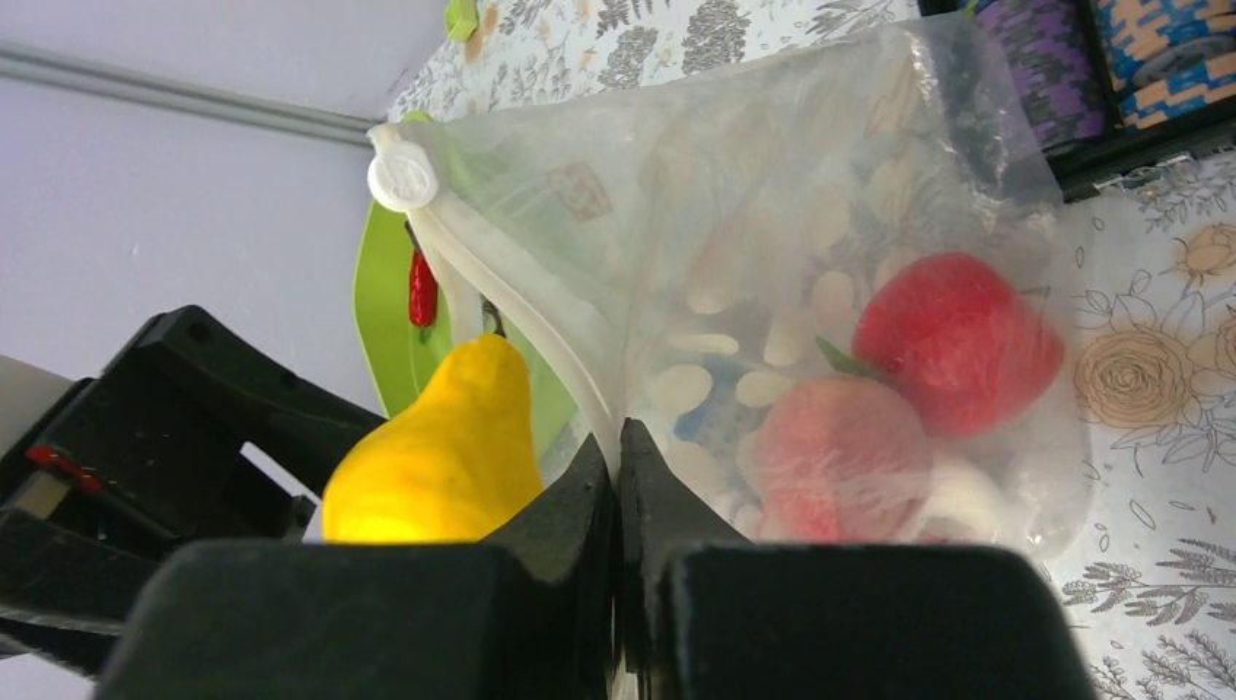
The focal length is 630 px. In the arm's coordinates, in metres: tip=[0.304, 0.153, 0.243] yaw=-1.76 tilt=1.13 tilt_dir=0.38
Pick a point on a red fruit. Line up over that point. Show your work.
Red fruit: at (967, 350)
Spot straight below the gripper: (928, 399)
Offset right in the picture ≈ 0.011 m
Offset up in the picture ≈ 0.020 m
Picture right, in the arm's axes = (cos(yaw), sin(yaw)) = (cos(-1.76), sin(-1.76)) = (-0.188, -0.982)
Picture up, in the arm's axes = (-sin(yaw), cos(yaw)) = (0.982, -0.188)
Move = offset right * picture right + offset up * picture up = 0.011 * (-0.188, -0.982) + 0.020 * (0.982, -0.188) = (0.018, -0.015) m
Target = tip + move = (0.304, 0.153) + (0.018, -0.015) = (0.322, 0.138) m
Distance to move = sqrt(0.018^2 + (-0.015)^2) = 0.023 m
Lined up already (within 0.02 m)? 0.023 >= 0.02, so no
